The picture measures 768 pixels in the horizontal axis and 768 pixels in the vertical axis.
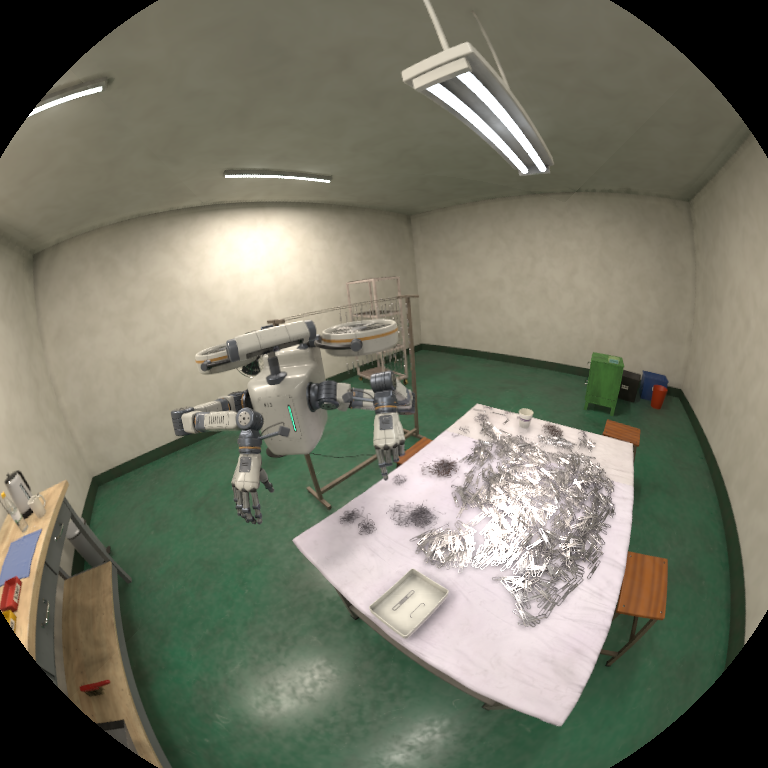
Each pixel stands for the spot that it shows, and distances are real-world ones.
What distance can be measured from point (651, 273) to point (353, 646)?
4.80 metres

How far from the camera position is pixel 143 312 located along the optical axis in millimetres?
2015

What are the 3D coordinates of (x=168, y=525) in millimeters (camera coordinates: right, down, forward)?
(-1744, 1145, 1461)

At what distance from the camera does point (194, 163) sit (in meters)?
1.27

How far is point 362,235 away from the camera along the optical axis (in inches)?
153.96

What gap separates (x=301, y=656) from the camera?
746 mm

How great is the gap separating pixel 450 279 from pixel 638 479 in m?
4.22

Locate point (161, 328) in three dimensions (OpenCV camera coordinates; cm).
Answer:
(-246.3, -61.4, 221.4)

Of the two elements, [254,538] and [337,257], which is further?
[337,257]

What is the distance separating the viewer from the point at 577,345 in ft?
10.85

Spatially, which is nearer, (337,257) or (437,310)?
(337,257)

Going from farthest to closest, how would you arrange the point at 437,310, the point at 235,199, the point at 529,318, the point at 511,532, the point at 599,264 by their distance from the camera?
the point at 437,310, the point at 529,318, the point at 599,264, the point at 235,199, the point at 511,532

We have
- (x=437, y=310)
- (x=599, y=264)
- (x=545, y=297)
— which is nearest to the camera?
(x=599, y=264)

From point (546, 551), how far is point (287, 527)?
5.245 ft

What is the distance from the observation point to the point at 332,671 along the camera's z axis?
683mm

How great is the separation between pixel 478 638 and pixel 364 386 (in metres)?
3.61

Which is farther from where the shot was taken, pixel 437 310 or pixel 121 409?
pixel 437 310

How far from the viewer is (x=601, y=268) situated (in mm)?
2647

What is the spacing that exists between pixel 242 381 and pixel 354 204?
312.7 cm

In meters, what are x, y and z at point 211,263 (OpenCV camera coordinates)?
(-2.012, -1.406, 2.465)

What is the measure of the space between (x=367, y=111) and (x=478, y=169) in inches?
68.01

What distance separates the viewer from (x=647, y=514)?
1058 mm

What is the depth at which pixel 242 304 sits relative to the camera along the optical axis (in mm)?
2875
